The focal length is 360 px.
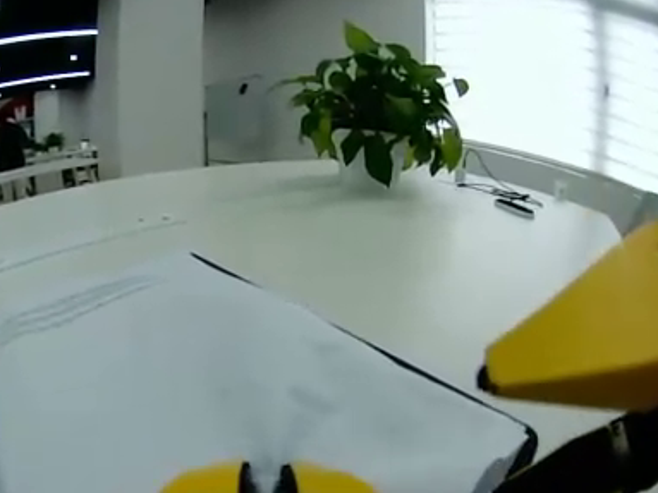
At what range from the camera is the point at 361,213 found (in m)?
0.545

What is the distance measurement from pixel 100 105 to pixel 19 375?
3.048 m

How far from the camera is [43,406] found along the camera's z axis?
0.110 metres

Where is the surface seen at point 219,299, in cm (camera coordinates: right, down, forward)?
(-7.0, 3.4, 22.3)

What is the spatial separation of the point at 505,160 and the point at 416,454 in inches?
89.39

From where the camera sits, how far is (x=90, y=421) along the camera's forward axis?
0.362 feet

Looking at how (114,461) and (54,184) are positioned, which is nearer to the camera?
(114,461)

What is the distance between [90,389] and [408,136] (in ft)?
2.376

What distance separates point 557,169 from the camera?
5.974 ft

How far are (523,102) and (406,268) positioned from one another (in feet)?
7.073

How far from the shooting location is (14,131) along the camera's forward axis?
2845 mm

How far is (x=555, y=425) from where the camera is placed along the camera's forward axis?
0.148 meters

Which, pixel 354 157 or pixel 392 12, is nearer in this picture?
pixel 354 157

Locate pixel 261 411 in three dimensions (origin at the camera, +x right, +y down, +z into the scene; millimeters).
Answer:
(-26, 66, 132)

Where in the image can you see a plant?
(380, 103)

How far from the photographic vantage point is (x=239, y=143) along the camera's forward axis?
330.2cm

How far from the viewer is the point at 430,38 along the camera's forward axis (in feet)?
7.067

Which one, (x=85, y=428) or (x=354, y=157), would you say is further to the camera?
(x=354, y=157)
